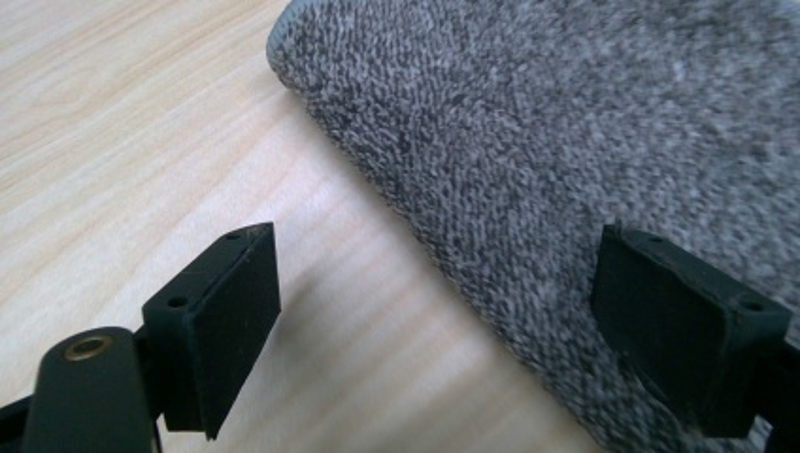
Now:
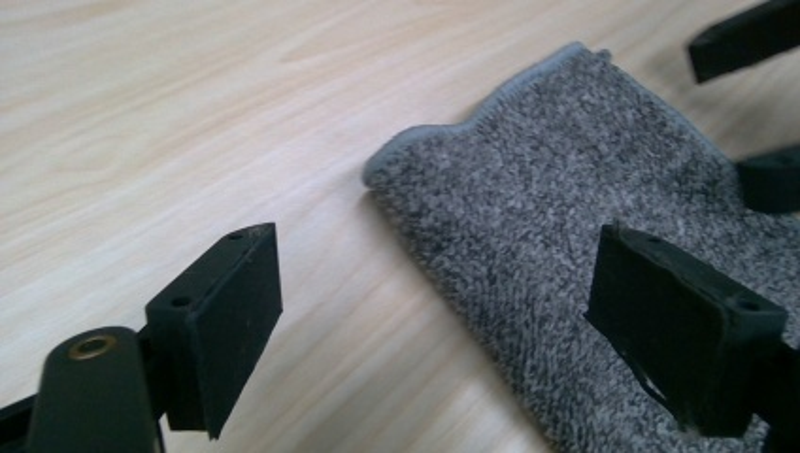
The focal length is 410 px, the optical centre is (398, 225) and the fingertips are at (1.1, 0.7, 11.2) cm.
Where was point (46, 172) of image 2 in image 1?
[26, 108]
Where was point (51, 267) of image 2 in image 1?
[30, 195]
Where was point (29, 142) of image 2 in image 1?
[12, 81]
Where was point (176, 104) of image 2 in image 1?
[145, 31]
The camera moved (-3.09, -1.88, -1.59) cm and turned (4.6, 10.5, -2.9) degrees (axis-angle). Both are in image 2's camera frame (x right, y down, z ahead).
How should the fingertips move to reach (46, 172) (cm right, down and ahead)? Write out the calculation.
Match in image 1: (26, 108)
Lens distortion: small
Corrected for the turn = (26, 108) rotated by (-4.6, -10.5, 2.9) degrees = (-120, 98)
Parallax in x = -120 - 46 = -166 px
Pixels from centre = -120 - 398 = -518 px
Depth = (focal length * move right - pixels from centre * move ahead) / parallax = (410 * (-3.09) - (-518) * (-1.59)) / (-166) = (-1266.9 - 823.62) / (-166) = -2090.52 / (-166) = 12.6 cm
Right of the camera ~ -11.0 cm
Down from the camera ~ -1.7 cm
Offset = (right, down, depth) - fingertips = (-11.0, -1.7, 12.6) - (1.1, 0.7, 11.2) = (-12.1, -2.4, 1.4) cm
Would closing now pinch that exact spot? no
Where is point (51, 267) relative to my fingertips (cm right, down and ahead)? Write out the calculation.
Match in image 1: (30, 195)
Lens distortion: small
Corrected for the turn = (30, 195) rotated by (-4.6, -10.5, 2.9) degrees = (-130, 200)
Parallax in x = -130 - 51 = -181 px
Pixels from centre = -130 - 398 = -528 px
Depth = (focal length * move right - pixels from centre * move ahead) / parallax = (410 * (-3.09) - (-528) * (-1.59)) / (-181) = (-1266.9 - 839.52) / (-181) = -2106.42 / (-181) = 11.6 cm
Right of the camera = (x - centre x) * depth / focal length = (51 - 398) * 11.6 / 410 = -9.8 cm
Down from the camera = (y - centre y) * depth / focal length = (267 - 225) * 11.6 / 410 = 1.2 cm
Offset = (right, down, depth) - fingertips = (-9.8, 1.2, 11.6) - (1.1, 0.7, 11.2) = (-10.9, 0.5, 0.4) cm
Would closing now pinch that exact spot? no
